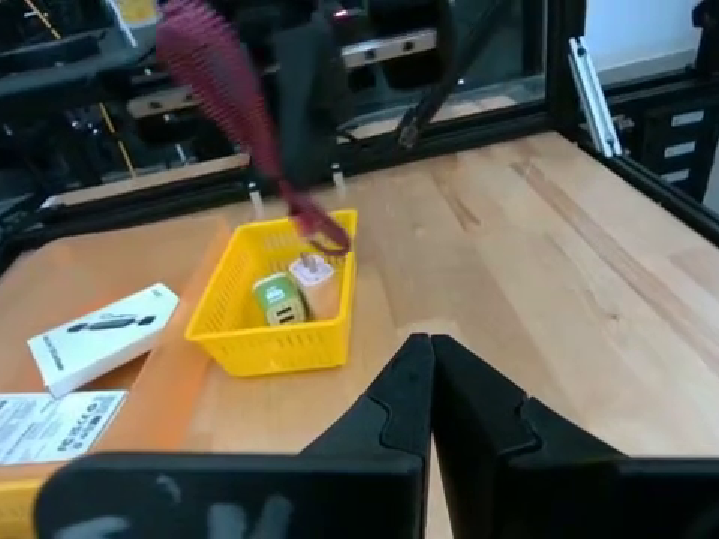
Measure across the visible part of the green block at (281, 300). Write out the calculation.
Actual span ≈ 3.3 cm
Edges: (261, 309), (300, 293)
Span in the image = √((300 − 261)² + (309 − 293)²) = 42 px
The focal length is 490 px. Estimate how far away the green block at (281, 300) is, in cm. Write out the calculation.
Distance from the camera = focal length × actual span / span in the image = 490 × 3.3 / 42 = 38.5 cm
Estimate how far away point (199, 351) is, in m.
0.365
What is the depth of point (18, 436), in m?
0.329
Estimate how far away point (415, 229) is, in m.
0.497
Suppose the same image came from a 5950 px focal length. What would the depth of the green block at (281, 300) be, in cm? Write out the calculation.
Distance from the camera = focal length × actual span / span in the image = 5950 × 3.3 / 42 = 467.5 cm
